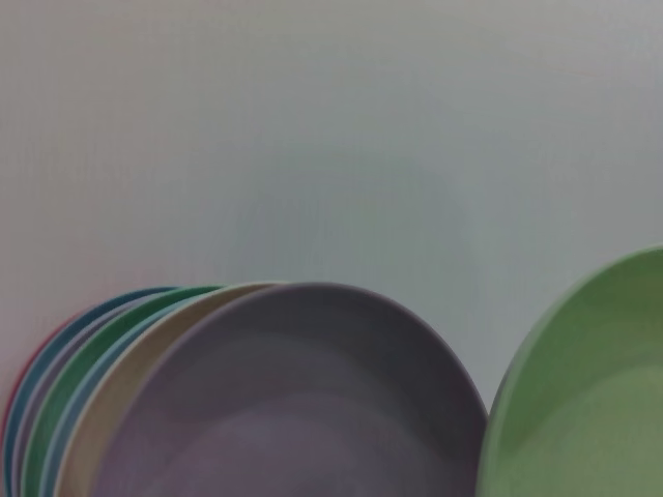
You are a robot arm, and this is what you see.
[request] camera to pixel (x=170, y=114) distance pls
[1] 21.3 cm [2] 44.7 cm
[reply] [2] 44.7 cm
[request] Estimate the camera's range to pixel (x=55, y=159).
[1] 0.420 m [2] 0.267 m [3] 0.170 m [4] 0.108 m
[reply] [1] 0.420 m
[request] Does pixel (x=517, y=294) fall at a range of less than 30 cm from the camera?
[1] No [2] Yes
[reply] [1] No
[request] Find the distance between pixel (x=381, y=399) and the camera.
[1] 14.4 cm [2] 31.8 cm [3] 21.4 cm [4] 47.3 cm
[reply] [2] 31.8 cm
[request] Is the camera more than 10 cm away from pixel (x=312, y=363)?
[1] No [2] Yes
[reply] [2] Yes
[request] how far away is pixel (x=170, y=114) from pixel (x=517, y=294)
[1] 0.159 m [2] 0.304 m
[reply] [2] 0.304 m
